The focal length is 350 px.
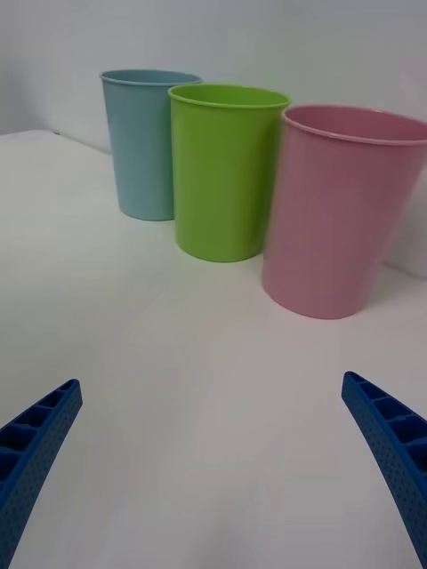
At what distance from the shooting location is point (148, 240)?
1.906 feet

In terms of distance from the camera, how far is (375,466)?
301mm

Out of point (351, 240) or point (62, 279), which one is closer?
point (351, 240)

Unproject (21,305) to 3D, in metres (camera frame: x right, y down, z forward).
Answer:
(-0.238, 0.023, 0.439)

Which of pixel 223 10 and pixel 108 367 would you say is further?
pixel 223 10

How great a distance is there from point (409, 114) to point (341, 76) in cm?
10.6

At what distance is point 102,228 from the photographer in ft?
1.987

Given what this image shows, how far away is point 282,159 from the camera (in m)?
0.381

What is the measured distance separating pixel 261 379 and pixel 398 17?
1.482 feet

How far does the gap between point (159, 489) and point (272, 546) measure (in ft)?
0.307

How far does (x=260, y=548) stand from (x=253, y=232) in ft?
1.270

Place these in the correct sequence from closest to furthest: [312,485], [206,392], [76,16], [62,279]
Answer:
1. [312,485]
2. [206,392]
3. [62,279]
4. [76,16]

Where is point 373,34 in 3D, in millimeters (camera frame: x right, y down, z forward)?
(204, -316, 431)

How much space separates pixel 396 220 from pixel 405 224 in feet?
0.548

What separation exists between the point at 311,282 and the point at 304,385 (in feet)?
0.403

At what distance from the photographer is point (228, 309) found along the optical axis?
455mm

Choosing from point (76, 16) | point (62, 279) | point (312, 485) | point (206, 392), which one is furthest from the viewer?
point (76, 16)

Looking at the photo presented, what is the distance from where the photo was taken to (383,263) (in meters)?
0.558

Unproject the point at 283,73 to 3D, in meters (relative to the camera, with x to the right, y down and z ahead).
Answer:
(0.110, -0.320, 0.518)

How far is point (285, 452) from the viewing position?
307 millimetres

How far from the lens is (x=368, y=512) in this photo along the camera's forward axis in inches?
10.68

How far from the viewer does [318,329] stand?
435 millimetres

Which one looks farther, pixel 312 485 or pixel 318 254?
pixel 318 254
